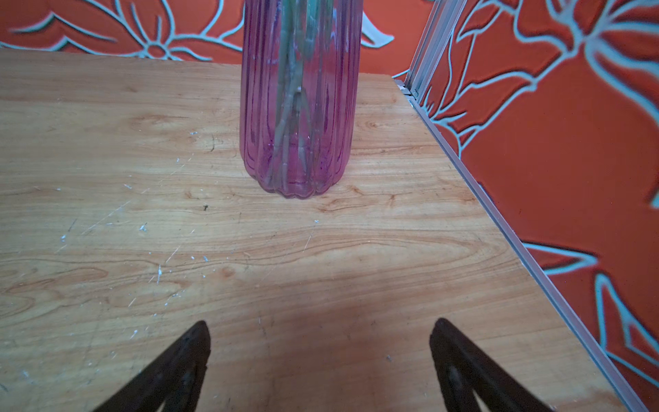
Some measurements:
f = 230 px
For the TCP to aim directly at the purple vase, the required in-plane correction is 1.4 centimeters to the left and 6.8 centimeters up.
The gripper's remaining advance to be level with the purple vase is 11.1 centimeters.
